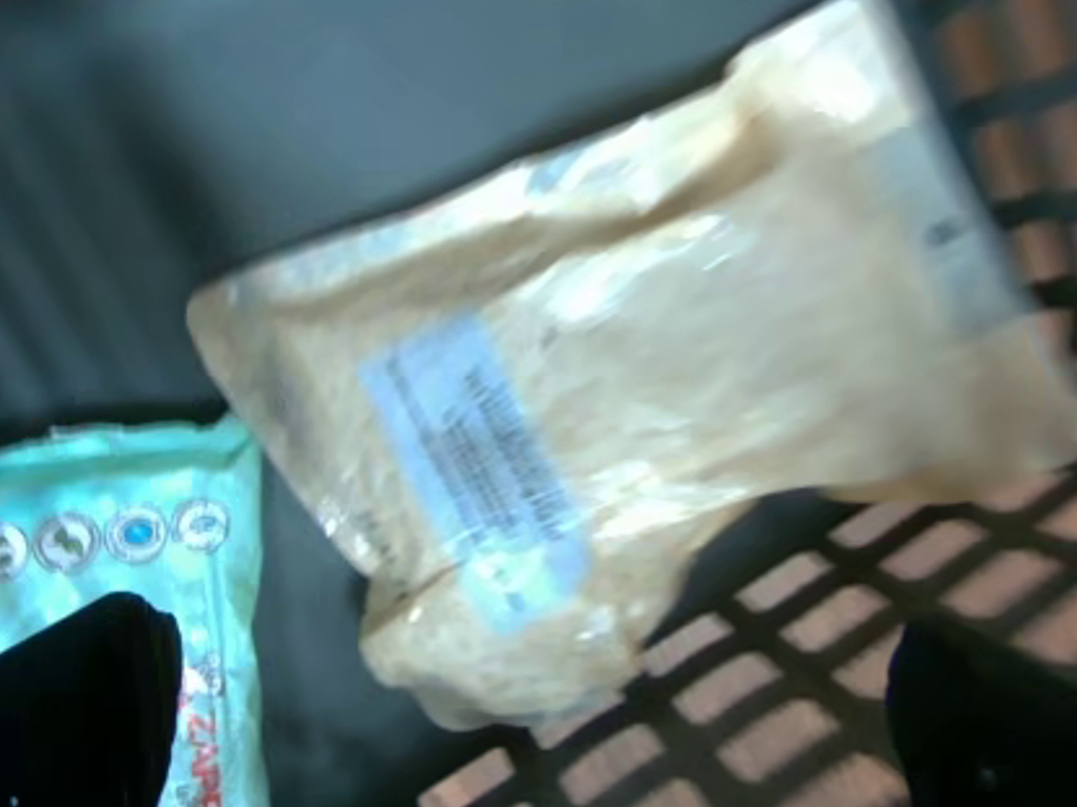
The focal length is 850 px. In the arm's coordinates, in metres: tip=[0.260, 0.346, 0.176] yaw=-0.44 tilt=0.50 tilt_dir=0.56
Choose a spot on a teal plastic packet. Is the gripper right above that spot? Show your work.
Teal plastic packet: at (105, 509)
Spot straight below the gripper: (385, 458)
Gap right in the image ≈ -0.067 m
Gap up in the image ≈ -0.012 m
Image right, in the arm's axes = (cos(yaw), sin(yaw)) = (cos(-0.44), sin(-0.44)) = (0.905, -0.426)
Image up, in the arm's axes = (-sin(yaw), cos(yaw)) = (0.426, 0.905)
Move = gap right * image right + gap up * image up = -0.067 * (0.905, -0.426) + (-0.012) * (0.426, 0.905) = (-0.066, 0.018) m
Target = tip + move = (0.260, 0.346) + (-0.066, 0.018) = (0.194, 0.364) m
Length of the move = sqrt((-0.066)^2 + 0.018^2) = 0.068 m
Lined up (within 0.02 m)? 0.068 >= 0.02, so no
